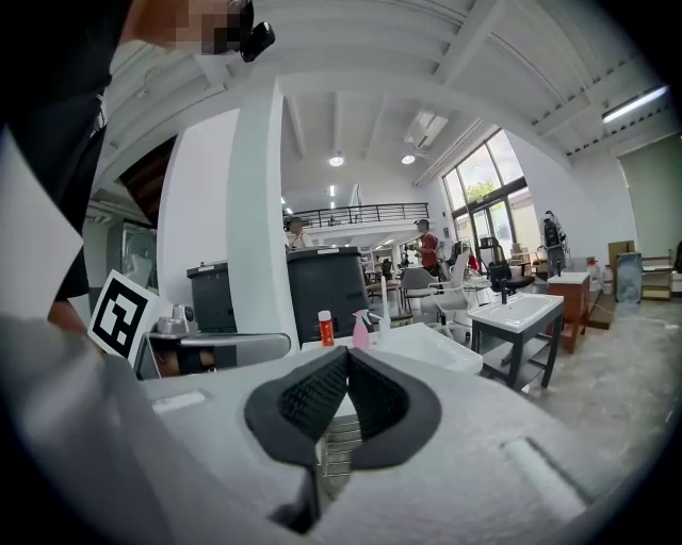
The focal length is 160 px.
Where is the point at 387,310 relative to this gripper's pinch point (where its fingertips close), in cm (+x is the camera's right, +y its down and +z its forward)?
(23.1, 16.3, 69.3)

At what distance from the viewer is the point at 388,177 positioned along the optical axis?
20.618 ft

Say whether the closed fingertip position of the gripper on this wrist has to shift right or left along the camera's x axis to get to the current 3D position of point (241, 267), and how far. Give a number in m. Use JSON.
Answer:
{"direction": "left", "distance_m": 0.442}

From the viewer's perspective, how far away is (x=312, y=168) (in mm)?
5691

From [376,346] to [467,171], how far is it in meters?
6.975

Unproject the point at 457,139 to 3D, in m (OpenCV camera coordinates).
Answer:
(3.673, -4.155, 3.712)

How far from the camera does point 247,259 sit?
64.1 centimetres

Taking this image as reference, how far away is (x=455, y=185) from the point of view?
5256 millimetres

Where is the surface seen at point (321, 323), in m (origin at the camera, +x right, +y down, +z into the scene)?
(-0.109, 0.264, 0.751)

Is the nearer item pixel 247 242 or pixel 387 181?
pixel 247 242

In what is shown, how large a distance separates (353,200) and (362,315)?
6553mm

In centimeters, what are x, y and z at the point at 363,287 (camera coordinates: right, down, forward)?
(13.9, 13.5, 109.9)

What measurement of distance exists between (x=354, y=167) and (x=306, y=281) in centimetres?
664.1

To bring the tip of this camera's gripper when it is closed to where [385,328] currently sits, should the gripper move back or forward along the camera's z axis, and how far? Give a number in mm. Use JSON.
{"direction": "forward", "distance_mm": 690}

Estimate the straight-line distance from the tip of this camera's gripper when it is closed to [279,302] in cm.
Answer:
64.7

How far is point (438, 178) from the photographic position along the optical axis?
18.877 ft

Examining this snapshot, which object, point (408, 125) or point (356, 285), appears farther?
point (408, 125)

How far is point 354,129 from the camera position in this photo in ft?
15.003

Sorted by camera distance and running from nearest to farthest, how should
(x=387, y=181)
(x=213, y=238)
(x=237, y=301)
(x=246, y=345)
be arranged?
(x=246, y=345) < (x=237, y=301) < (x=213, y=238) < (x=387, y=181)

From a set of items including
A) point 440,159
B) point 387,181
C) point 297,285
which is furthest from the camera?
point 387,181

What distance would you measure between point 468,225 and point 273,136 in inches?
265.15

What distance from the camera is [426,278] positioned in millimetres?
1930

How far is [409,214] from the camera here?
21.606ft

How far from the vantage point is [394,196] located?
20.859 feet

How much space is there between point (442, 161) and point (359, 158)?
10.968ft

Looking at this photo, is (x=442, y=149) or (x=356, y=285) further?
(x=442, y=149)

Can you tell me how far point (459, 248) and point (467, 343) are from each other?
187.12 inches
